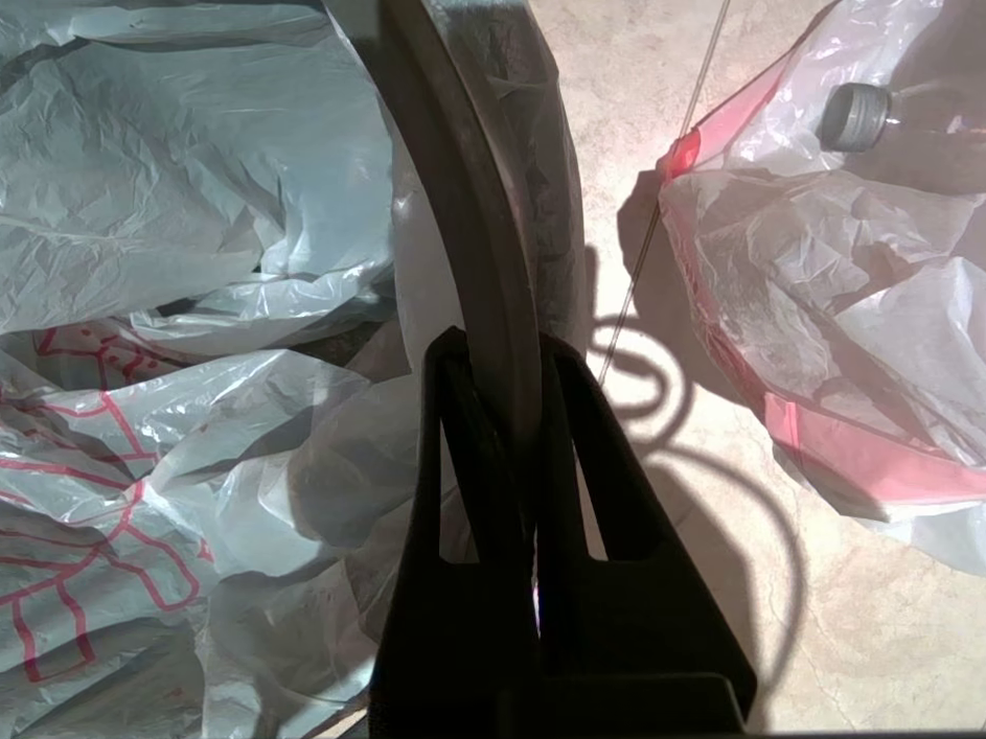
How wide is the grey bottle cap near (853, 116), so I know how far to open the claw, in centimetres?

2.6

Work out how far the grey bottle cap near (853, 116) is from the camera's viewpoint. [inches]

11.3

